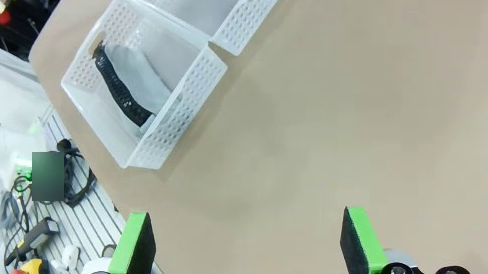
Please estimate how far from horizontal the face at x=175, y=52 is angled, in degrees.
1 degree.
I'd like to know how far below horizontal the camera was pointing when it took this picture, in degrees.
57 degrees.
